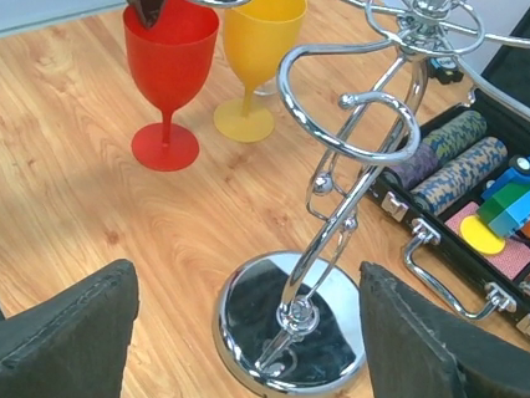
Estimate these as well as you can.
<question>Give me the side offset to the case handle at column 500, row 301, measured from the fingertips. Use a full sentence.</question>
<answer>The arm's lateral step to align the jaws with the case handle at column 500, row 301 is 22.7 cm right.</answer>
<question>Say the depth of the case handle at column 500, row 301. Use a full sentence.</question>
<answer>Measured from the camera, the case handle at column 500, row 301 is 51.1 cm away.</answer>
